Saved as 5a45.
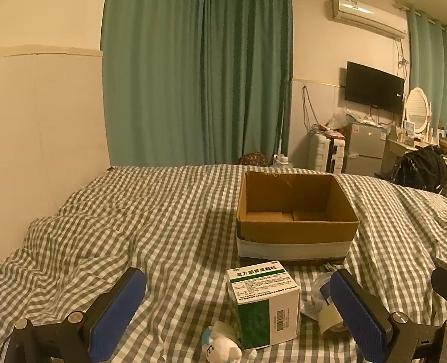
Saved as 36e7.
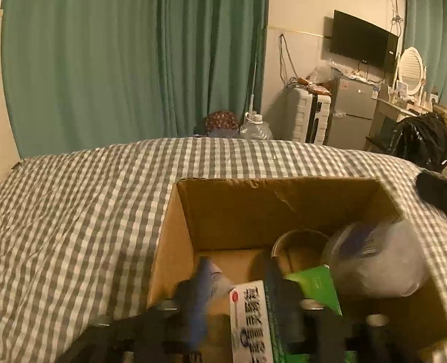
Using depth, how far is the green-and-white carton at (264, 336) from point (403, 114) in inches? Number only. 81.7
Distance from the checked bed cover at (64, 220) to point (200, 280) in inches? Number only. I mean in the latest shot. 12.5
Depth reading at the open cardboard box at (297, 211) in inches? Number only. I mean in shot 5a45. 21.6
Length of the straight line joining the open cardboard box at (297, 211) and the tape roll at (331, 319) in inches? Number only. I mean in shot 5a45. 13.5
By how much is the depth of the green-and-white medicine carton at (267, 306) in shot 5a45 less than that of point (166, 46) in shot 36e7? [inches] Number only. 58.5
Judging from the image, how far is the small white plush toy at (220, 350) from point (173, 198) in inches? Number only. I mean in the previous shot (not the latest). 18.4
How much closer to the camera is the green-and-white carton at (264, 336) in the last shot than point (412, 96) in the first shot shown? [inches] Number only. 62.1
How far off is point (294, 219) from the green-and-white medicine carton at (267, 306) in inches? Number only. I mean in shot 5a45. 12.9
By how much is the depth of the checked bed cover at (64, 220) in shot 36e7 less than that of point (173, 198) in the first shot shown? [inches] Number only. 13.4
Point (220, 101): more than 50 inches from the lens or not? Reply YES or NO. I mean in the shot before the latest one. YES.
